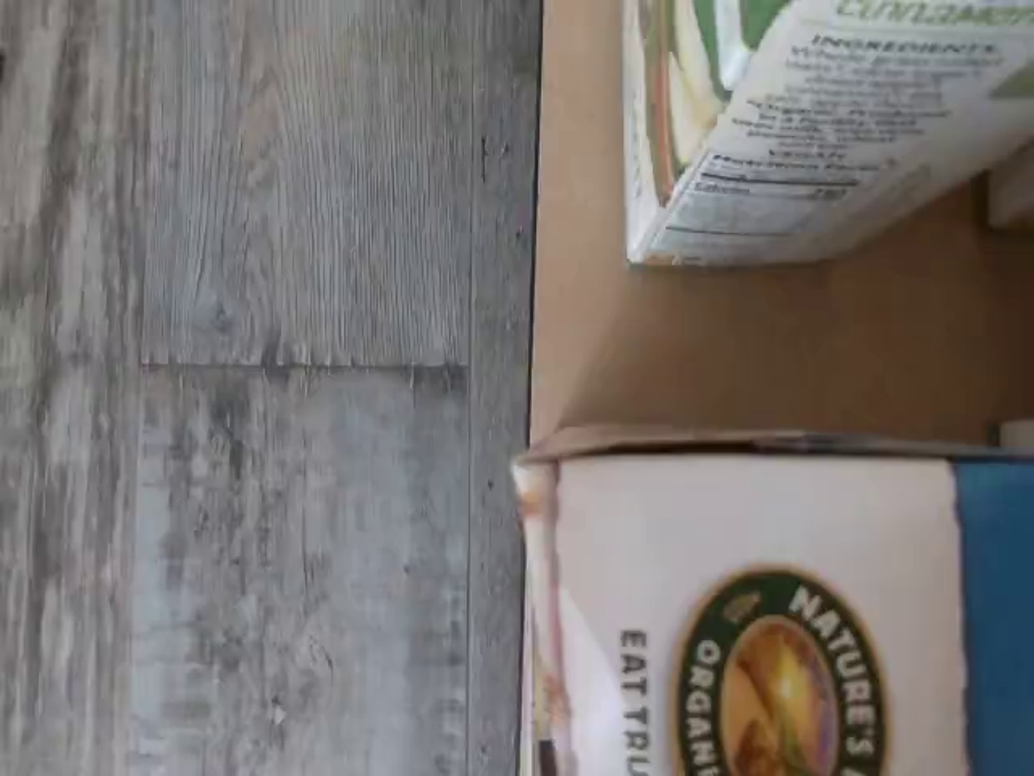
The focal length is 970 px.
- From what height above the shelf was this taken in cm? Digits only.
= 30.7
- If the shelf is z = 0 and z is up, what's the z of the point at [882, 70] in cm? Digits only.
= 16.6
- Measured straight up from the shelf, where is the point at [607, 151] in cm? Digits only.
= 0.0
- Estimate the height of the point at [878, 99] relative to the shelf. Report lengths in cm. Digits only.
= 15.4
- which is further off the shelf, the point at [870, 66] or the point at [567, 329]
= point at [870, 66]
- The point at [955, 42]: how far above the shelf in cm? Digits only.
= 17.6
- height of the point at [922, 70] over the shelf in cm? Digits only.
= 16.6
